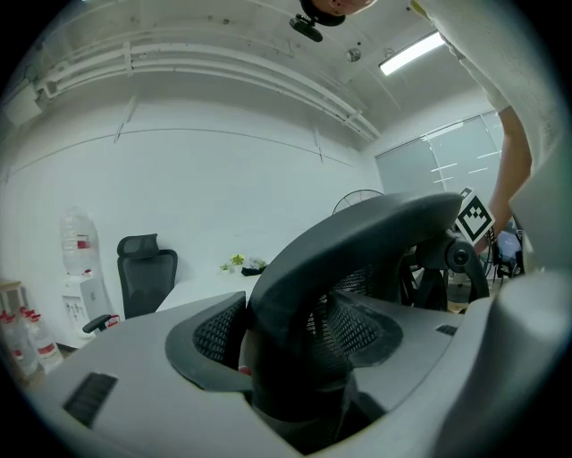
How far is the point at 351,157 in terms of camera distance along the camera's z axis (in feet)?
8.639

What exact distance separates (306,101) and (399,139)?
6.998 ft

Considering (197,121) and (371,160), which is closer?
(197,121)

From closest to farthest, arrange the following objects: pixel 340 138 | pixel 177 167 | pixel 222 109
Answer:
pixel 177 167 < pixel 222 109 < pixel 340 138

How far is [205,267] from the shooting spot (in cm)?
105.7

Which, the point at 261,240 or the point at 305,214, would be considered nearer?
the point at 261,240

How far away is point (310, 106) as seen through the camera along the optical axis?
2292 mm

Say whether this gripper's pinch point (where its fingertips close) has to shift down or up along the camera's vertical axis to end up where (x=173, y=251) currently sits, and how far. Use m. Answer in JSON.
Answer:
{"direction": "down", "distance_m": 0.139}

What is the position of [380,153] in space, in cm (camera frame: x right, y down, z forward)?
(210.4, -165.1, 246.9)

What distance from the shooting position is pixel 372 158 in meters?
2.659

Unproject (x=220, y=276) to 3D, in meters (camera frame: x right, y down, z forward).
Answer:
(-0.549, 0.416, 1.024)

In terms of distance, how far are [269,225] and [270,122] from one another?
1.511m

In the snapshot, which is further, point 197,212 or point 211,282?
point 197,212

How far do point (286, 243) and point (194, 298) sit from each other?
1.037 metres

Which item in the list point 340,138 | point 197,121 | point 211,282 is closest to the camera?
point 211,282

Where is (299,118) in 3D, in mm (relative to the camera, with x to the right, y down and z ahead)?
(237, -1919, 2020)

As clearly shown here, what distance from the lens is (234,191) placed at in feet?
4.226

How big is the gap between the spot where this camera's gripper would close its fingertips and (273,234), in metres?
1.336

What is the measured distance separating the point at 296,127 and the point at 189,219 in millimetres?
2056

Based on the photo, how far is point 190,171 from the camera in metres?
1.089

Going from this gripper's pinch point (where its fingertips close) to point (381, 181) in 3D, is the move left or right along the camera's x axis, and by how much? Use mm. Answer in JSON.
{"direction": "right", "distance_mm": 2091}

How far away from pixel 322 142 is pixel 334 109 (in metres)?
0.612

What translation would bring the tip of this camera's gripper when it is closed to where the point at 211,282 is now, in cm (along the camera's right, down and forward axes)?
(-56.7, 36.0, 78.5)

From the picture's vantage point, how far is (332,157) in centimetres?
222.8

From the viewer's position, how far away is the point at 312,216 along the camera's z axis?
175.2cm

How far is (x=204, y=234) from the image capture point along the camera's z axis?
1094 millimetres

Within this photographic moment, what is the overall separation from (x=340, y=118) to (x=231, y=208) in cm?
239.6
